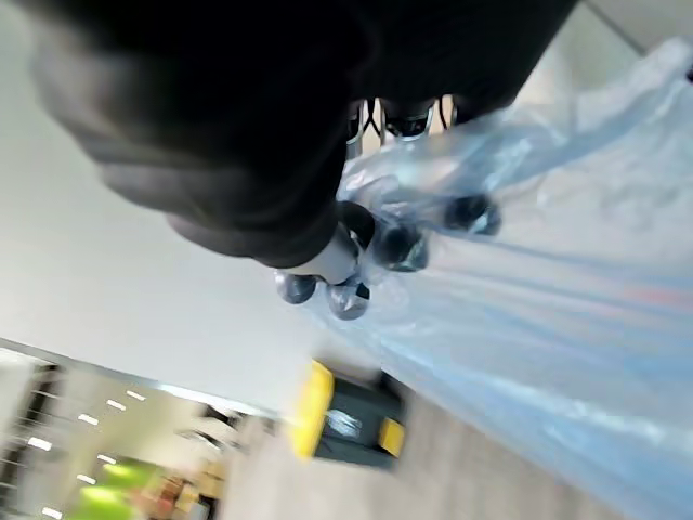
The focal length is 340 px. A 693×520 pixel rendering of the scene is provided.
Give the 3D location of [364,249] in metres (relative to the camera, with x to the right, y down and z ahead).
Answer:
(0.014, -0.011, 0.141)

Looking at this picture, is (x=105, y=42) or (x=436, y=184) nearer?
(x=105, y=42)

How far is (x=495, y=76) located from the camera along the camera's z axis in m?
0.068

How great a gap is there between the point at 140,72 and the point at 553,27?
7.1 cm

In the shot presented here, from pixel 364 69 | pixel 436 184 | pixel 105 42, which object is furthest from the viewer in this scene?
pixel 436 184

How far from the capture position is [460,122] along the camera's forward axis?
0.119 metres

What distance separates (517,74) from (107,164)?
0.252 feet

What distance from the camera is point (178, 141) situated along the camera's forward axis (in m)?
0.046

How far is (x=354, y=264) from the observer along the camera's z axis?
12.6 centimetres

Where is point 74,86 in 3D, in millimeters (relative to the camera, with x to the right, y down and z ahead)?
(-31, -23, 41)

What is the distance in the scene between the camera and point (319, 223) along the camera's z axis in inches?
3.00

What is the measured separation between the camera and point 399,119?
5.55 inches

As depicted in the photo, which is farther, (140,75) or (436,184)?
(436,184)

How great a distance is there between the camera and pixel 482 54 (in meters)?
0.062

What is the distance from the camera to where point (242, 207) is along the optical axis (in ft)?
0.193

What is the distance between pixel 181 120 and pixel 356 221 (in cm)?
9.6

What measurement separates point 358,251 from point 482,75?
72 millimetres

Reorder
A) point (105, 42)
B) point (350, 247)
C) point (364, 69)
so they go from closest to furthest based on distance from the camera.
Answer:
1. point (105, 42)
2. point (364, 69)
3. point (350, 247)

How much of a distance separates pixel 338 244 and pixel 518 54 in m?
0.060

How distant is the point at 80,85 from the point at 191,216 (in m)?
0.025

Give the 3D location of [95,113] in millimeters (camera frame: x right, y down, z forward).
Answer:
(-30, -20, 43)

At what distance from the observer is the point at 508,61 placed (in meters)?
0.064
